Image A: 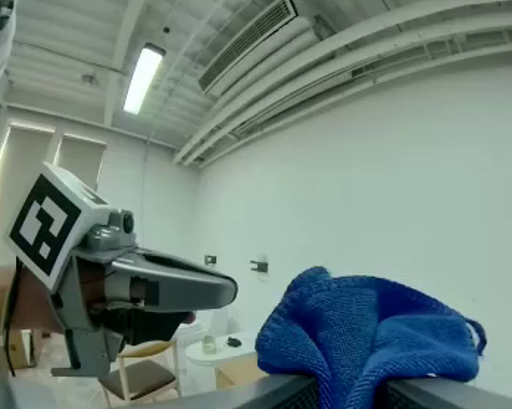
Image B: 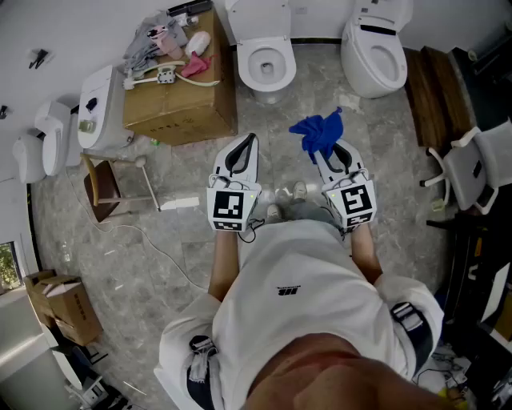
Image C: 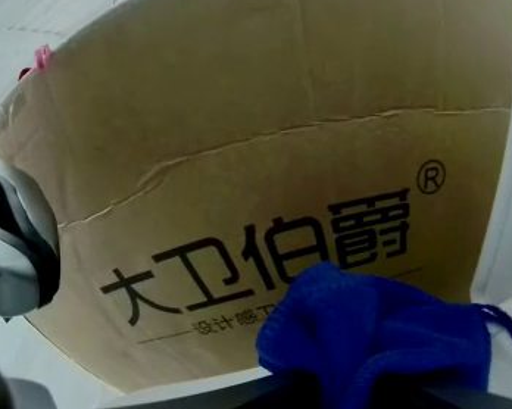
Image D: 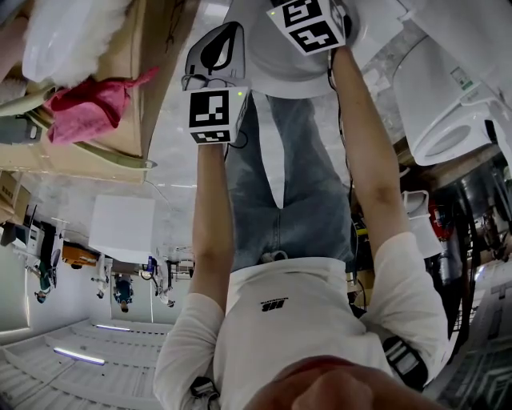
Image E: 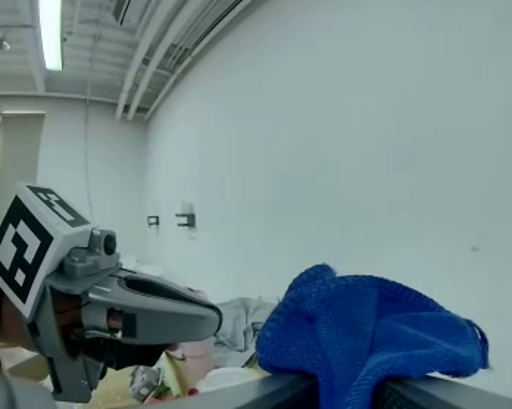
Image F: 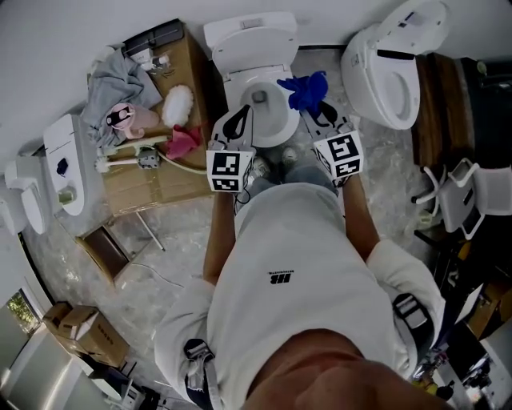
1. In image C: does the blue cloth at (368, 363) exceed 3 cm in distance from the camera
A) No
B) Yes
B
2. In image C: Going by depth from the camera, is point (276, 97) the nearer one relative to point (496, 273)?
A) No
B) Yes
A
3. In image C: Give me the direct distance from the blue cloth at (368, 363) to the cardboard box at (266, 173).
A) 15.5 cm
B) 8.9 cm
A
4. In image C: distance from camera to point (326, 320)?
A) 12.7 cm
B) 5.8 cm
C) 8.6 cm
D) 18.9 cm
C
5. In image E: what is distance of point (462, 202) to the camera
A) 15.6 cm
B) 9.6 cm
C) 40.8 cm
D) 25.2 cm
C
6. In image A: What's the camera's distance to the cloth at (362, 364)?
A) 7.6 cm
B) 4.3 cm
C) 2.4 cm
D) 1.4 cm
A
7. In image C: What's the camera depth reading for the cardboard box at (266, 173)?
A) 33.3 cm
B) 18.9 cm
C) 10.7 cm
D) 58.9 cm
B
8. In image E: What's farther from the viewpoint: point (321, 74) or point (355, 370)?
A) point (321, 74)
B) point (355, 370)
A
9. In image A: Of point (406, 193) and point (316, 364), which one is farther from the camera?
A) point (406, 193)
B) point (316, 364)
A
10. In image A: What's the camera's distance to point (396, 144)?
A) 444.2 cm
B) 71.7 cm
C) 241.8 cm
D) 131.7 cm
D
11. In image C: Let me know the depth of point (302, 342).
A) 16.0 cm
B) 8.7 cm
B
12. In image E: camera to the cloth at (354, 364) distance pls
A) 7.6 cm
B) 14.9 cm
A
